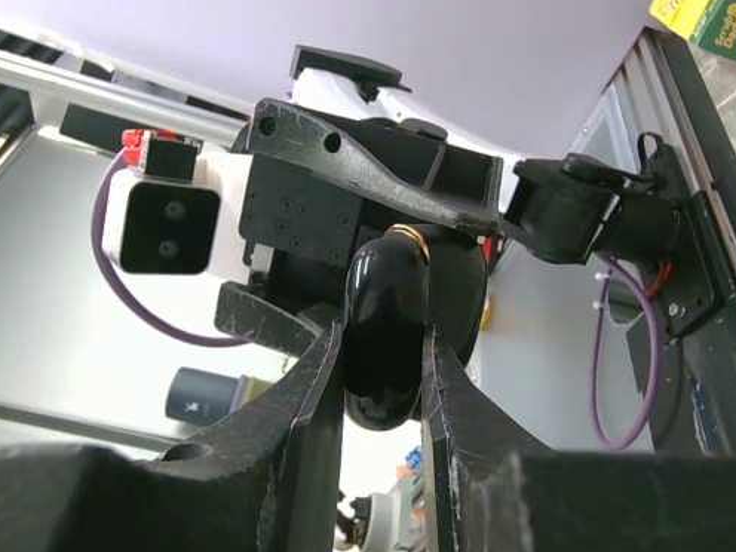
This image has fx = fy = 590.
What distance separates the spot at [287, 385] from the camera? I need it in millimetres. 104 mm
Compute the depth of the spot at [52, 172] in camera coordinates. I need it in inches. 125.3 in
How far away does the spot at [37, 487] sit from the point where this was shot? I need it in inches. 1.3 in
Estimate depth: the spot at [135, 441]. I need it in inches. 96.7 in
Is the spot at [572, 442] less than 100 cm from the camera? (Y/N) Y
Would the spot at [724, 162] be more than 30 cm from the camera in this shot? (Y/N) Y
